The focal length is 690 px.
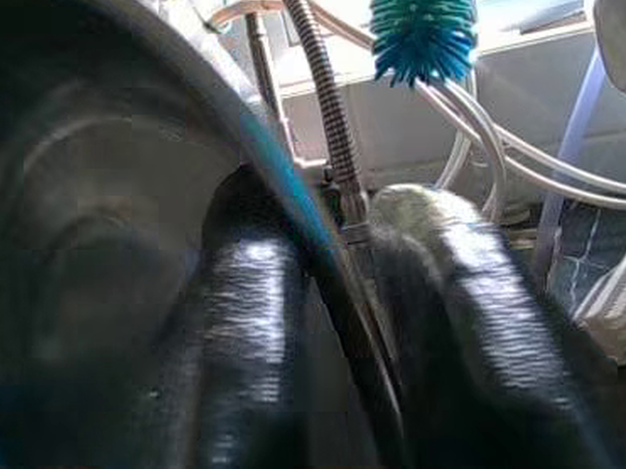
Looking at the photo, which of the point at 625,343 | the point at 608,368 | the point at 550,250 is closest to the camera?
the point at 608,368

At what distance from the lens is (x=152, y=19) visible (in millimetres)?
82

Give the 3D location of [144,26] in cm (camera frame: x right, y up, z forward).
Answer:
(-2.0, 2.6, 8.3)

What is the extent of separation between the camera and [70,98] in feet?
0.48

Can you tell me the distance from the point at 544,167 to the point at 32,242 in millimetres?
361

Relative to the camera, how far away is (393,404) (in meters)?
0.08

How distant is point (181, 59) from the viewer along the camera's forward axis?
81 mm

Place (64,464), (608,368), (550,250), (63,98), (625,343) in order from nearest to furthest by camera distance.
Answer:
1. (608,368)
2. (63,98)
3. (64,464)
4. (625,343)
5. (550,250)

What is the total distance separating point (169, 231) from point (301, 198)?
0.07 metres

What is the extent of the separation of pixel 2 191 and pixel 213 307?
0.429 ft

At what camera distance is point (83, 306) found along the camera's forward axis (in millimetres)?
173

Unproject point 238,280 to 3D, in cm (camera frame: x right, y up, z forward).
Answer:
(-0.7, -0.5, 6.8)

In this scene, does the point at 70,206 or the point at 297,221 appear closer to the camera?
the point at 297,221

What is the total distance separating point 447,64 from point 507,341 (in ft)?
1.08

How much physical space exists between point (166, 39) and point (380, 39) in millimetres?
323

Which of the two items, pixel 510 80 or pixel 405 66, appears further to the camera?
pixel 510 80

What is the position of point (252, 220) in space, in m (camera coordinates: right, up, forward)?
(-0.007, 0.002, 0.077)

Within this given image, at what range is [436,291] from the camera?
7.1 centimetres

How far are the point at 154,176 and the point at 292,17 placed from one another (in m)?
0.31

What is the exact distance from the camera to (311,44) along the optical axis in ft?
1.38

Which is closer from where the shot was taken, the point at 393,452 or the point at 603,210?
the point at 393,452

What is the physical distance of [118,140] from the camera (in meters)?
0.15

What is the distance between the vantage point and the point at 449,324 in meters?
0.07
